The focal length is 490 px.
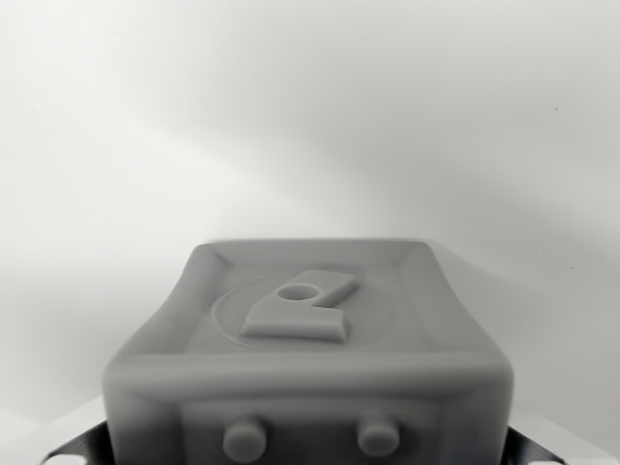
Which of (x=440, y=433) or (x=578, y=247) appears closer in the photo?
(x=440, y=433)

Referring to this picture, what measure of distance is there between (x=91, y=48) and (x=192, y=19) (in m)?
0.02

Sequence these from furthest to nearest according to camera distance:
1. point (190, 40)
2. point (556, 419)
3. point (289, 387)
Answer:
point (556, 419) → point (190, 40) → point (289, 387)

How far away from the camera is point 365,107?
0.357 feet

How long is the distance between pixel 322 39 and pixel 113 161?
0.178 ft

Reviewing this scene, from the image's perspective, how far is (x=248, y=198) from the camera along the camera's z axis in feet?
0.38

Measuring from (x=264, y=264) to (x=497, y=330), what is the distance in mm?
61

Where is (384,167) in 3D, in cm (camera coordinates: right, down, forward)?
(1.5, -1.5, 11.2)

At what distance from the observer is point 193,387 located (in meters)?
0.07

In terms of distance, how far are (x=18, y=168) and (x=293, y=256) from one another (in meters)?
0.07

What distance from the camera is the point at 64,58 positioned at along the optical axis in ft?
0.35

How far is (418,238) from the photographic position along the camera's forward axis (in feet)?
0.38

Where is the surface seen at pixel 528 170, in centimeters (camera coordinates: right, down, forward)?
(4.8, -1.5, 11.2)

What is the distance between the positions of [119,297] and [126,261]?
1.0 cm

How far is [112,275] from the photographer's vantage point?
12.0 cm

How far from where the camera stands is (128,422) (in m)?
0.07

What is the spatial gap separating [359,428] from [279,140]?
0.214 feet

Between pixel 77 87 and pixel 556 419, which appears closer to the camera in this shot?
pixel 77 87

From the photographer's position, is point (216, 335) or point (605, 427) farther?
point (605, 427)

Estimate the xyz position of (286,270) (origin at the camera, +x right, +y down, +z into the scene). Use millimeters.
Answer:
(-7, 8, 107)

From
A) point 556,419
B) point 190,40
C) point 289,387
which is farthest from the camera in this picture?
point 556,419

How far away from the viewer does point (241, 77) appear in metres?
0.11

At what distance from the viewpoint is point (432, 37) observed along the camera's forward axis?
10.5 cm
